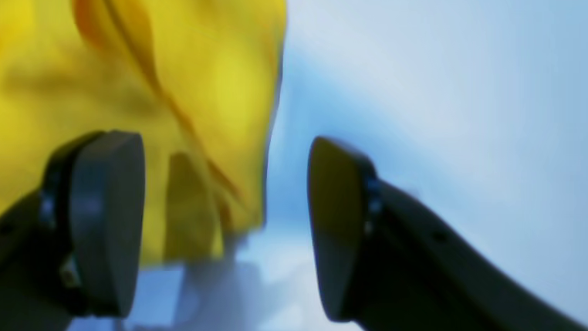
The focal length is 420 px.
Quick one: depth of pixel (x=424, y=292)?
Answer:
2.9in.
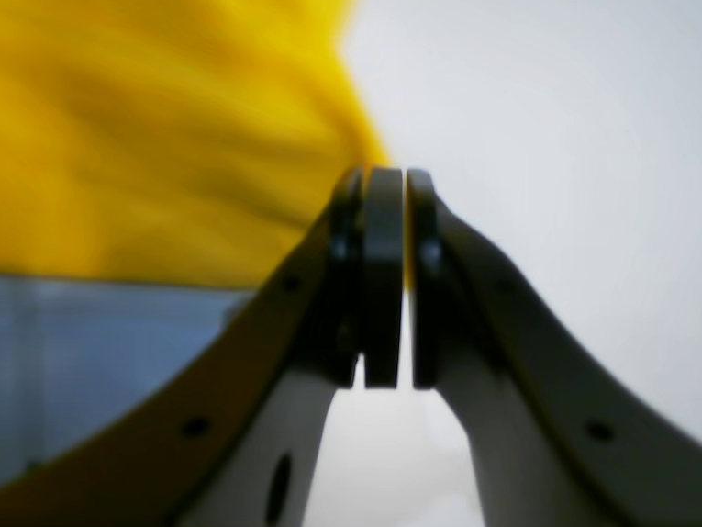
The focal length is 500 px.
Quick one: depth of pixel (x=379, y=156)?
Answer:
6.4in.
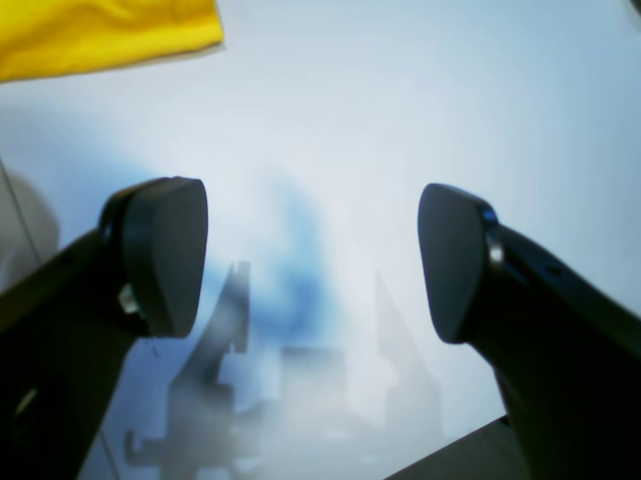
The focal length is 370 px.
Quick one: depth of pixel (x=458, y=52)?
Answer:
9.3in.
